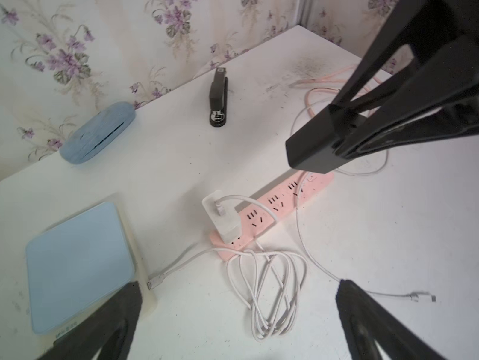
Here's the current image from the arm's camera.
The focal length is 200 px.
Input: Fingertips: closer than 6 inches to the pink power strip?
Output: No.
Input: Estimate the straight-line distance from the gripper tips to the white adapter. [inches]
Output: Straight-line range from the fingertips to the white adapter: 6 inches.
